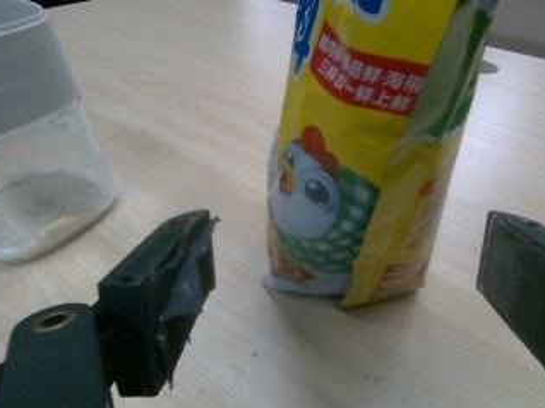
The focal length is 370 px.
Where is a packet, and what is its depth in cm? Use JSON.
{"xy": [386, 59], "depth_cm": 7.7}
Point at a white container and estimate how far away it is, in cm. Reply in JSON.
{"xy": [29, 182], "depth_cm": 17.3}
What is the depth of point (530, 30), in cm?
135.0
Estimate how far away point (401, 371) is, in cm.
15.1
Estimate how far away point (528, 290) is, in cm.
8.1
